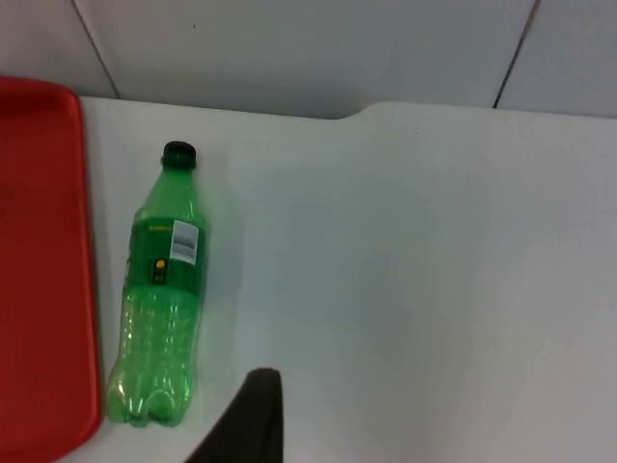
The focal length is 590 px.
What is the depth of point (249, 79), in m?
0.575
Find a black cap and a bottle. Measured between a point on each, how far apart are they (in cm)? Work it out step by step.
Black cap: at (178, 153), depth: about 51.4 cm
Bottle: at (150, 380), depth: about 42.5 cm
Gap across the image: about 17.8 cm
Depth gap = 51.4 - 42.5 = 8.9 cm
Straight-line distance = sqrt(gap across the image^2 + depth gap^2) = sqrt(17.8^2 + 8.9^2) = 19.9 cm
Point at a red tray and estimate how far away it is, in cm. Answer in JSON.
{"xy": [50, 404], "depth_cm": 47.2}
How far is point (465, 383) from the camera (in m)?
0.462
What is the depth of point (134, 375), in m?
0.427
